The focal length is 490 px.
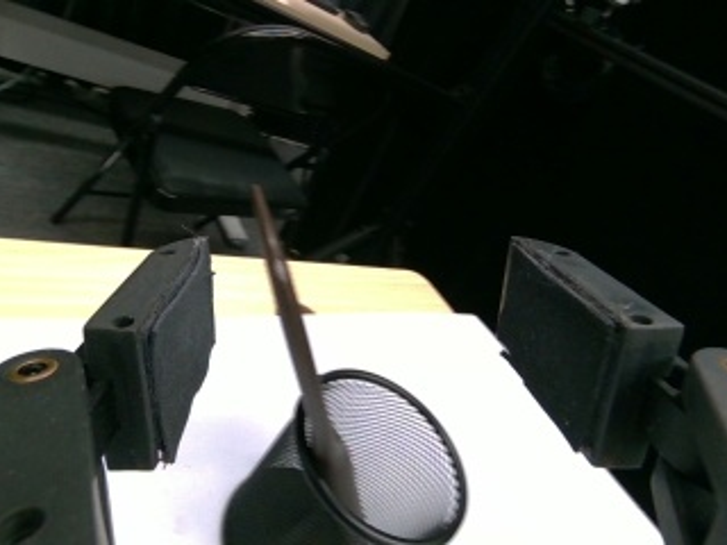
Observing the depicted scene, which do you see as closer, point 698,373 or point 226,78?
point 698,373

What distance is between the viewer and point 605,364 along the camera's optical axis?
7.9 centimetres

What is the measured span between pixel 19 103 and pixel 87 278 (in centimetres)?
160.1

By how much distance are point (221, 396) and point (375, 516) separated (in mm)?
137

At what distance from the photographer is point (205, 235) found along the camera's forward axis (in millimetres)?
1533

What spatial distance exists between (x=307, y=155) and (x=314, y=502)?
3.560 feet

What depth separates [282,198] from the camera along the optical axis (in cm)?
108.4

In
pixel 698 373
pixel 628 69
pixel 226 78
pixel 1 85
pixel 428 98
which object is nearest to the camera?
pixel 698 373

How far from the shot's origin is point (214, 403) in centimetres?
31.2

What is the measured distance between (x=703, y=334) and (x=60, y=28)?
5.558 feet

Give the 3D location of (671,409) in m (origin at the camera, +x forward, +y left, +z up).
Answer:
(0.073, -0.044, -0.020)

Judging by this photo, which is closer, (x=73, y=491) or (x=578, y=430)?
(x=73, y=491)

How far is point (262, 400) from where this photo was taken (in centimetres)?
33.5

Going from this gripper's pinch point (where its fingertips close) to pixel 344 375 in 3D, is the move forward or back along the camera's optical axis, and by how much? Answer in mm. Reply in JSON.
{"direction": "forward", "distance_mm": 133}

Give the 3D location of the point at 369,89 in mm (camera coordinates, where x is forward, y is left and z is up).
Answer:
(1032, -10, 383)

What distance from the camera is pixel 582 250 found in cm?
120.2

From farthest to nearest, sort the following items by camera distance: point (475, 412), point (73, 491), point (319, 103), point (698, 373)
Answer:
point (319, 103)
point (475, 412)
point (698, 373)
point (73, 491)

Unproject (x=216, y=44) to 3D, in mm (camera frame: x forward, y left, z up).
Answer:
(727, 223, 346)

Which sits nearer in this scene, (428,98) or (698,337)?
(698,337)

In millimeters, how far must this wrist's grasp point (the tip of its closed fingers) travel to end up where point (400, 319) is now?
406

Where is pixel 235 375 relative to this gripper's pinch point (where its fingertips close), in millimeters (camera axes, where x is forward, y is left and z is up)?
(225, 92, -66)

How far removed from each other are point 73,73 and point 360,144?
32.92 inches

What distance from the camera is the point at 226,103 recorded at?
141.9 centimetres

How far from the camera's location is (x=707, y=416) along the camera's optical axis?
64 mm

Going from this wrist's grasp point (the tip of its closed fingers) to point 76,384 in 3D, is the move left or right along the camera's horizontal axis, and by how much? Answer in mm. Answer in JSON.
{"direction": "left", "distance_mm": 39}

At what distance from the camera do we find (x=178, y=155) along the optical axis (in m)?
0.973

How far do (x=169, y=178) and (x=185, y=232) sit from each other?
2.009 ft
